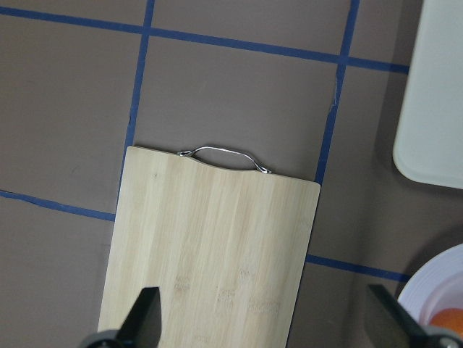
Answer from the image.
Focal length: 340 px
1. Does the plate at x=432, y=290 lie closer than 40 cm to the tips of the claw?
Yep.
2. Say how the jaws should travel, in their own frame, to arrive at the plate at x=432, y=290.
20.7 cm right, then 9.3 cm down, then 20.3 cm forward.
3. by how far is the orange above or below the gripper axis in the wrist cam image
12.0 cm down.
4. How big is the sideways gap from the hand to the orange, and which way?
22.0 cm right.
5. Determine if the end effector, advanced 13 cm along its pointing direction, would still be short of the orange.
Yep.
